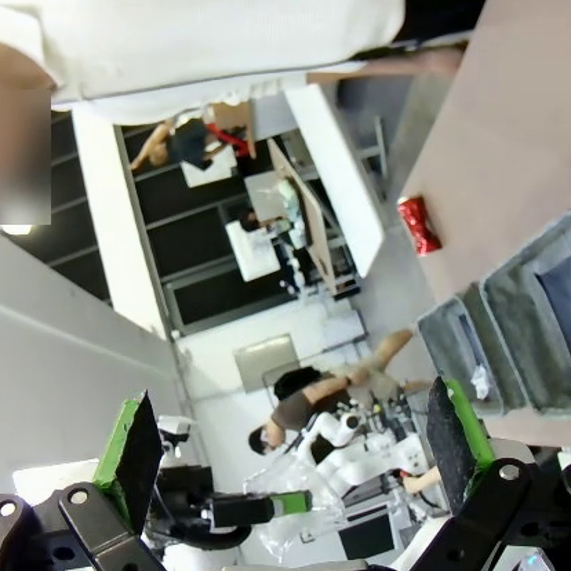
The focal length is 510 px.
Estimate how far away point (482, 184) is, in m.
0.750
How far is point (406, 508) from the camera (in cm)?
252.9
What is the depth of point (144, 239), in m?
5.337
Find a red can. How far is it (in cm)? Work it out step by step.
Pixel: (411, 207)
Edge pixels: (407, 197), (429, 251)
Apparent span = √((429 - 407)² + (251 - 197)²) = 58 px
True span ≈ 11.7 cm
Depth = focal length · true span / apparent span = 510 · 11.7 / 58 = 102.9 cm
